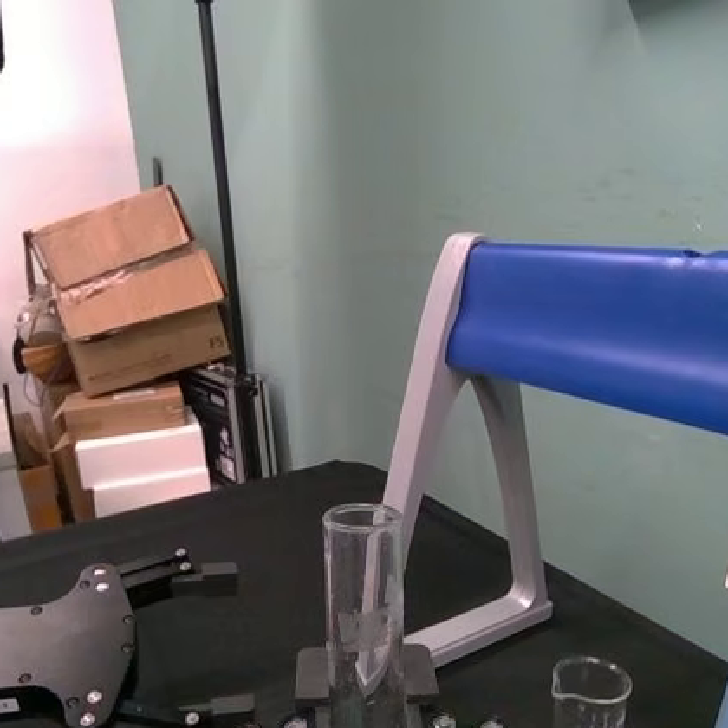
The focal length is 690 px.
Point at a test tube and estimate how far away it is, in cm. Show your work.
Position in the image: (364, 607)
Endpoints: (328, 657), (402, 655)
Size in the image = √((402 - 328)² + (657 - 655)²) = 74 px
Actual size ≈ 1.7 cm
Distance from the camera = focal length × actual size / size in the image = 690 × 1.7 / 74 = 15.9 cm
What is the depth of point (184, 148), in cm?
201.7
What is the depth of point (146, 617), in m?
0.537
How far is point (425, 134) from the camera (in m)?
1.021
